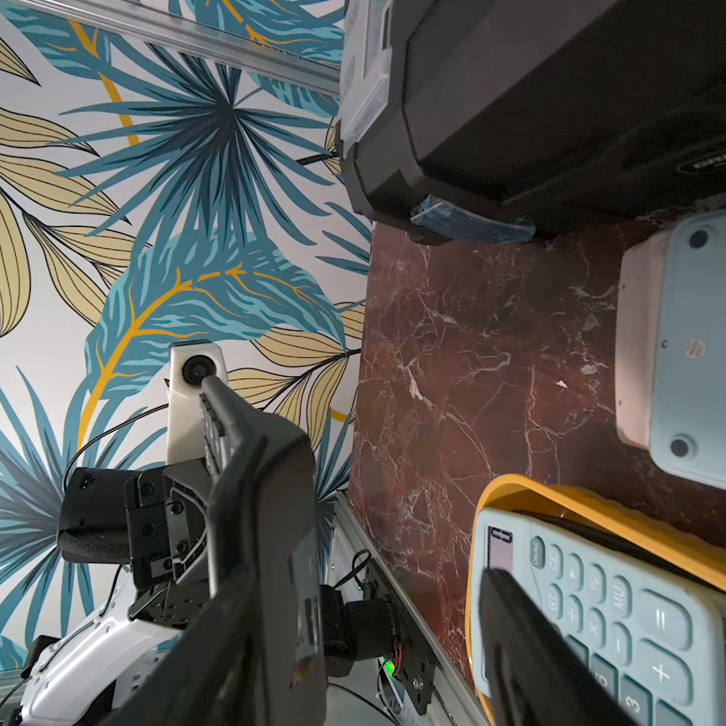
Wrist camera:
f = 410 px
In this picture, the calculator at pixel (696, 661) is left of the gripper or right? Easy: right.
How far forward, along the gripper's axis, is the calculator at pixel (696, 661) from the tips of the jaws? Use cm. 4.0 cm more.
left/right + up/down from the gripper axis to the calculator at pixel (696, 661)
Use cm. Move the gripper 14.1 cm right and 9.9 cm down.
